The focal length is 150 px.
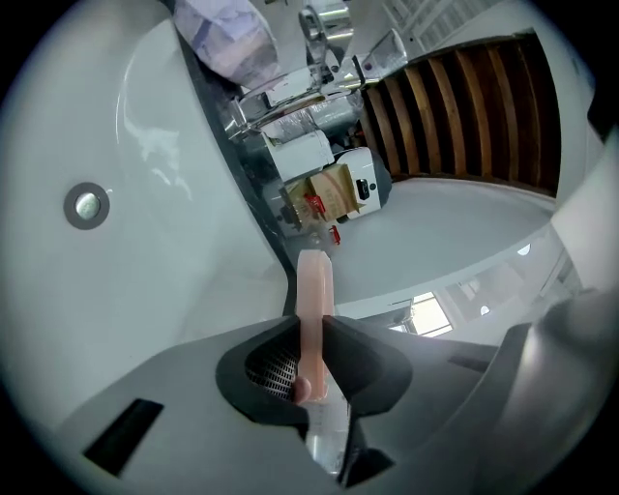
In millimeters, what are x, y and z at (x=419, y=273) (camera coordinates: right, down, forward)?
(578, 139, 652)

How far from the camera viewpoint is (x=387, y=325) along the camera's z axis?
1.184 meters

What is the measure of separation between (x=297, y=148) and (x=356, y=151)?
61.0cm

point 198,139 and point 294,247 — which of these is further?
point 294,247

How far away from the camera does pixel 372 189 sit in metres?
1.028

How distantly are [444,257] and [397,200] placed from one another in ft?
3.260

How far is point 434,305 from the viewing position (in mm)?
5070

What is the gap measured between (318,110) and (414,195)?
131.8 cm

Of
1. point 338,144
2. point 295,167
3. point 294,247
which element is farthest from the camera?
point 338,144

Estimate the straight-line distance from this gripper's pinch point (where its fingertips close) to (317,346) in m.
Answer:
0.025

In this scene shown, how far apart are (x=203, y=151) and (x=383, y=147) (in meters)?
2.239

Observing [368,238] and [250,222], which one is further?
[368,238]

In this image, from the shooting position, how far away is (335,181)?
0.827 m

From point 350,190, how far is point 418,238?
22.16 inches

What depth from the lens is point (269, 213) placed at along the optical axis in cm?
16.4

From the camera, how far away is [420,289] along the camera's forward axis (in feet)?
2.044

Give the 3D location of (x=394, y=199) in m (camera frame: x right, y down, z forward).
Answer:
(0.971, -0.536, 1.483)

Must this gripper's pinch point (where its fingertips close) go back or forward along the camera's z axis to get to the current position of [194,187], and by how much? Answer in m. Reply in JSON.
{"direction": "back", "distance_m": 0.025}

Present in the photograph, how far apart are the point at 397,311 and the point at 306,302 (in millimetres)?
1356

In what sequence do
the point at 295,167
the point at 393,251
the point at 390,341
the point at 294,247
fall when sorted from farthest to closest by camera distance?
the point at 393,251 → the point at 295,167 → the point at 294,247 → the point at 390,341

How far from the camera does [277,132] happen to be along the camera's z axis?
731 mm

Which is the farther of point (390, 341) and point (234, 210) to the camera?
point (234, 210)

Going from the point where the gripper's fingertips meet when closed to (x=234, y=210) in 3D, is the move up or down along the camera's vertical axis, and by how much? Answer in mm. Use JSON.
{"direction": "up", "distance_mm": 87}

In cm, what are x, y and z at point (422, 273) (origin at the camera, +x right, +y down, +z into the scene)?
(59.2, 13.9, 64.5)

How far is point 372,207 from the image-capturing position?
115.7 cm

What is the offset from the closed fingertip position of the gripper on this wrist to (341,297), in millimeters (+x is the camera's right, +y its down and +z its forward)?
(168, 216, 630)

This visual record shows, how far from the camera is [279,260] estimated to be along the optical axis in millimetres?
176
